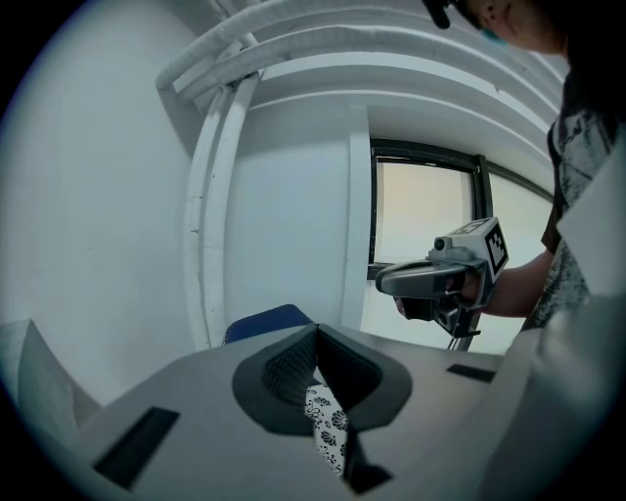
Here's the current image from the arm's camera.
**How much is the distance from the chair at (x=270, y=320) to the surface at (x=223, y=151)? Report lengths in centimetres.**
72.5

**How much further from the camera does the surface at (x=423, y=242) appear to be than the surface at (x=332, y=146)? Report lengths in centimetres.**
20.8

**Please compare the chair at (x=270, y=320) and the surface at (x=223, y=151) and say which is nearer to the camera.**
chair at (x=270, y=320)

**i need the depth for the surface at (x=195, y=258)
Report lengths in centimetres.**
58.8

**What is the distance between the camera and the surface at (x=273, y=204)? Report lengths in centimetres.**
72.3

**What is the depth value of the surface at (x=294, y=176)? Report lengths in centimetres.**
68.9

